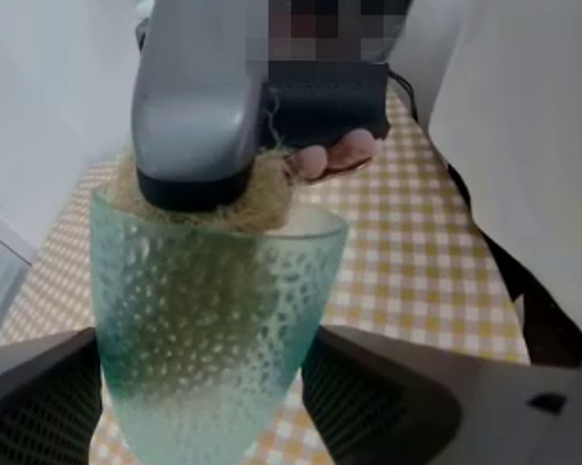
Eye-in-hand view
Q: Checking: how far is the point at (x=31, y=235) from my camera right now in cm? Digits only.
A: 34.6
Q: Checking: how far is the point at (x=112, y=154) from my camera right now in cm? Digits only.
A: 49.3
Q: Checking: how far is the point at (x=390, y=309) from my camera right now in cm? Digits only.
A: 23.1
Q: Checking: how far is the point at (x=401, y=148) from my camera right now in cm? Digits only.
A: 33.2
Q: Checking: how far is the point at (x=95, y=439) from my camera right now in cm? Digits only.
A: 18.8
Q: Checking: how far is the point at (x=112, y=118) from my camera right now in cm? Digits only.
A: 45.2
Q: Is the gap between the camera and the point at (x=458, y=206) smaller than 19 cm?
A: no
